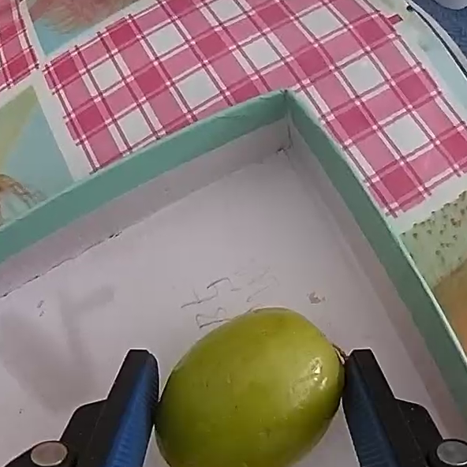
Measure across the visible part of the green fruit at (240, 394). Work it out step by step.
True span ≈ 3.6 cm
Edge pixels: (192, 346), (302, 456)
Apparent span = √((302 − 192)² + (456 − 346)²) = 156 px
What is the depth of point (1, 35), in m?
0.190
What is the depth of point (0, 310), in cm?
15.4
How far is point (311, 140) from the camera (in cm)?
13.5
